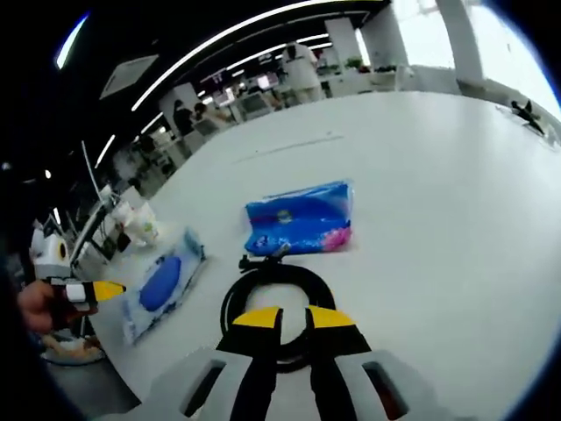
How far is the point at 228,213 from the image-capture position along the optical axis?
30.7cm

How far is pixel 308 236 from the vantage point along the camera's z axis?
0.678 ft

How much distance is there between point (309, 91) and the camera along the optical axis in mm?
2279

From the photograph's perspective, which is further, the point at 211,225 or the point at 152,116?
the point at 152,116

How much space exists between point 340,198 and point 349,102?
668 millimetres

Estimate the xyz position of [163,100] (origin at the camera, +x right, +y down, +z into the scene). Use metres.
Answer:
(-3.006, -2.825, 2.970)

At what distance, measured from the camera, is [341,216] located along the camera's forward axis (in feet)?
0.673

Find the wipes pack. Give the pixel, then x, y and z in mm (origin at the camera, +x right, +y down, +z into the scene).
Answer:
(162, 280), at (-194, 94, 223)

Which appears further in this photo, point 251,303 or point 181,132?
point 181,132

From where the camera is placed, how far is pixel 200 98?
2.985 meters

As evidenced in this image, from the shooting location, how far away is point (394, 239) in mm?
170

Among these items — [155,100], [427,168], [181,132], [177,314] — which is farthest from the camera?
[155,100]

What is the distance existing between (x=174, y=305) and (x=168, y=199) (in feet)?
1.388

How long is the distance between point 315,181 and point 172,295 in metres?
0.274

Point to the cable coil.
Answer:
(276, 303)

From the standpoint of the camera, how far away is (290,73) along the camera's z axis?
2.071 metres

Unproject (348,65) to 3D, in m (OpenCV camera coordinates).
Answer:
(1.114, -2.903, 2.476)

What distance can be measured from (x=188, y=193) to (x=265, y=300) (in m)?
0.414

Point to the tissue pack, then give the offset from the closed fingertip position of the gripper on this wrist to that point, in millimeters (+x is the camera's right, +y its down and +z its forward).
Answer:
(298, 217), offset (0, -56, 99)

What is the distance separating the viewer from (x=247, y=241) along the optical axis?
22.9 cm
